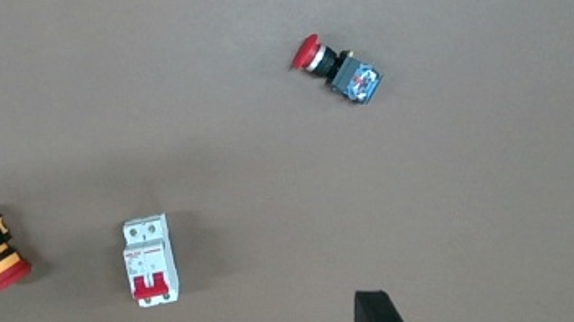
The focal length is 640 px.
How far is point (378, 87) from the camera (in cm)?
62.2
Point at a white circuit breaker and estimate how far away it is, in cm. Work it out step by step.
Pixel: (149, 255)
Endpoints: (141, 219), (158, 304)
Apparent size = sqrt((158 - 141)^2 + (304 - 219)^2) = 87 px
Actual size: about 7.7 cm
Depth = focal length * actual size / apparent size = 640 * 7.7 / 87 = 56.6 cm
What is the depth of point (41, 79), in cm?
62.8
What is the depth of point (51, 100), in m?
0.628
